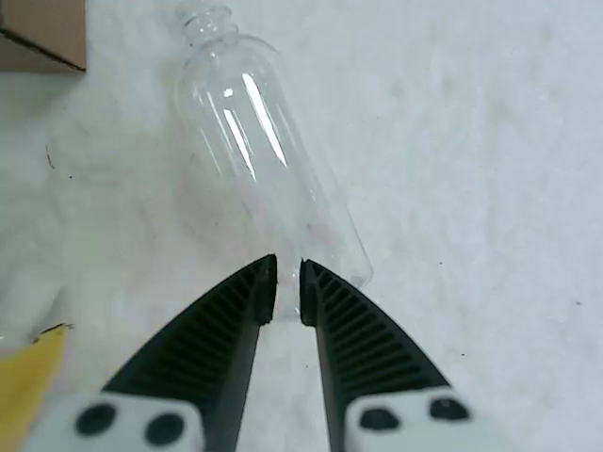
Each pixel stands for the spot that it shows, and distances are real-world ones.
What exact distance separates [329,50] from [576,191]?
119 mm

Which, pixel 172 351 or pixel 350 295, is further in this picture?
pixel 350 295

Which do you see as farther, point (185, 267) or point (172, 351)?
point (185, 267)

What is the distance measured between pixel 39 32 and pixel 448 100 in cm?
15.3

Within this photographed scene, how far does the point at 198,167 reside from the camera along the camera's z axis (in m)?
0.182

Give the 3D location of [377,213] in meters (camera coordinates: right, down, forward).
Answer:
(0.028, -0.006, 0.180)

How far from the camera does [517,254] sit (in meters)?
0.181

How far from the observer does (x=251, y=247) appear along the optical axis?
0.184 meters

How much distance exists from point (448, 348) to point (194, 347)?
127mm

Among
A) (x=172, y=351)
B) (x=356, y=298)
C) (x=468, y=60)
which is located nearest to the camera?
(x=172, y=351)

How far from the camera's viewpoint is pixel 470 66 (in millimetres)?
177

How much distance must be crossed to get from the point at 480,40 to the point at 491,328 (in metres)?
0.121

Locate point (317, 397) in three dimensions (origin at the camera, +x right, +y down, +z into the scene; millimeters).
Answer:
(3, 75, 187)

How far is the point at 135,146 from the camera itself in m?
0.182

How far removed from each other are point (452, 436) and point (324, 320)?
0.046 meters

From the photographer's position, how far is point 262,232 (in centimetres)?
18.3

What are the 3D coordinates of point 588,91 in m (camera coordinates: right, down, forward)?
(0.116, -0.056, 0.177)

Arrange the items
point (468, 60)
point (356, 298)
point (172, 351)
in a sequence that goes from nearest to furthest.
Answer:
point (172, 351)
point (356, 298)
point (468, 60)

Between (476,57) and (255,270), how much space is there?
12.9cm

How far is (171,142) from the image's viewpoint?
181 millimetres

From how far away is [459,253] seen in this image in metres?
0.181

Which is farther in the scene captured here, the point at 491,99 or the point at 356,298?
the point at 491,99

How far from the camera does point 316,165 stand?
0.590 feet
